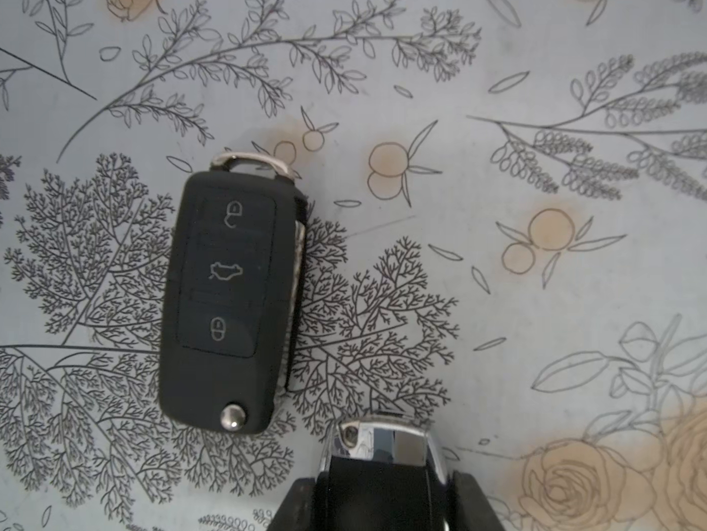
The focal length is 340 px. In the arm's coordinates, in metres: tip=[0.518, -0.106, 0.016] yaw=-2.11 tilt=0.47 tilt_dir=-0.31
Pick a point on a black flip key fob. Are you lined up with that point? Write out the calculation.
Black flip key fob: at (227, 297)
Spot straight below the gripper: (379, 491)
Error right in the picture ~ -0.036 m
Error up in the picture ~ 0.051 m
Picture right, in the arm's axes = (cos(yaw), sin(yaw)) = (cos(-2.11), sin(-2.11)) = (-0.513, -0.858)
Picture up, in the arm's axes = (-sin(yaw), cos(yaw)) = (0.858, -0.513)
Move = error right * picture right + error up * picture up = -0.036 * (-0.513, -0.858) + 0.051 * (0.858, -0.513) = (0.062, 0.005) m
Goal = tip + move = (0.518, -0.106) + (0.062, 0.005) = (0.580, -0.101) m
Length of the move = sqrt(0.062**2 + 0.005**2) = 0.062 m
Lined up (within 0.02 m)? 0.062 >= 0.02, so no
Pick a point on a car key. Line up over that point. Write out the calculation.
Car key: at (380, 447)
Spot straight below the gripper: (379, 491)
Error right in the picture ~ 0.002 m
Error up in the picture ~ 0.015 m
Picture right, in the arm's axes = (cos(yaw), sin(yaw)) = (cos(-2.11), sin(-2.11)) = (-0.513, -0.858)
Picture up, in the arm's axes = (-sin(yaw), cos(yaw)) = (0.858, -0.513)
Move = error right * picture right + error up * picture up = 0.002 * (-0.513, -0.858) + 0.015 * (0.858, -0.513) = (0.012, -0.009) m
Goal = tip + move = (0.518, -0.106) + (0.012, -0.009) = (0.530, -0.115) m
Length of the move = sqrt(0.012**2 + (-0.009)**2) = 0.015 m
Lined up before the move (within 0.02 m)? 0.015 < 0.02, so yes
